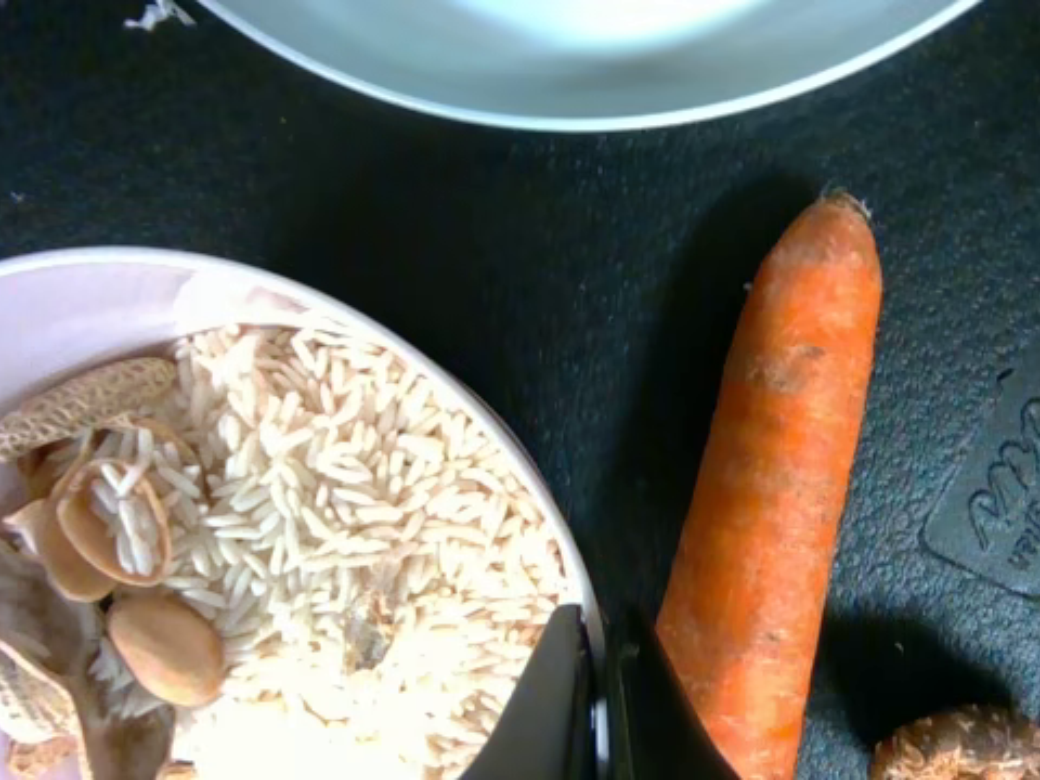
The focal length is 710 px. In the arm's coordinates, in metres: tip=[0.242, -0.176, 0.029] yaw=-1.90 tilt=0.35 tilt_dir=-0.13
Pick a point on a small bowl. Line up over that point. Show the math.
Small bowl: pixel (55, 313)
Spot straight below the gripper: (617, 551)
Offset right in the image ≈ -0.080 m
Offset up in the image ≈ 0.043 m
Image right, in the arm's axes = (cos(yaw), sin(yaw)) = (cos(-1.90), sin(-1.90)) = (-0.323, -0.946)
Image up, in the arm's axes = (-sin(yaw), cos(yaw)) = (0.946, -0.323)
Move = offset right * image right + offset up * image up = -0.080 * (-0.323, -0.946) + 0.043 * (0.946, -0.323) = (0.067, 0.062) m
New position = tip + move = (0.242, -0.176) + (0.067, 0.062) = (0.309, -0.114) m
Distance to move = sqrt(0.067^2 + 0.062^2) = 0.091 m
Lined up already (within 0.02 m)? 0.091 >= 0.02, so no
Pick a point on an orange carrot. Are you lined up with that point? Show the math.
Orange carrot: pixel (752, 562)
Spot straight below the gripper: (617, 551)
Offset right in the image ≈ 0.022 m
Offset up in the image ≈ 0.007 m
Image right, in the arm's axes = (cos(yaw), sin(yaw)) = (cos(-1.90), sin(-1.90)) = (-0.323, -0.946)
Image up, in the arm's axes = (-sin(yaw), cos(yaw)) = (0.946, -0.323)
Move = offset right * image right + offset up * image up = 0.022 * (-0.323, -0.946) + 0.007 * (0.946, -0.323) = (0.000, -0.023) m
New position = tip + move = (0.242, -0.176) + (0.000, -0.023) = (0.242, -0.199) m
Distance to move = sqrt(0.000^2 + (-0.023)^2) = 0.023 m
Lined up (within 0.02 m)? 0.023 >= 0.02, so no
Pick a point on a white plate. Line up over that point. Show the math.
White plate: pixel (512, 63)
Spot straight below the gripper: (617, 551)
Offset right in the image ≈ -0.017 m
Offset up in the image ≈ 0.084 m
Image right, in the arm's axes = (cos(yaw), sin(yaw)) = (cos(-1.90), sin(-1.90)) = (-0.323, -0.946)
Image up, in the arm's axes = (-sin(yaw), cos(yaw)) = (0.946, -0.323)
Move = offset right * image right + offset up * image up = -0.017 * (-0.323, -0.946) + 0.084 * (0.946, -0.323) = (0.085, -0.011) m
New position = tip + move = (0.242, -0.176) + (0.085, -0.011) = (0.327, -0.187) m
Distance to move = sqrt(0.085^2 + (-0.011)^2) = 0.086 m
Lined up already (within 0.02 m)? 0.086 >= 0.02, so no
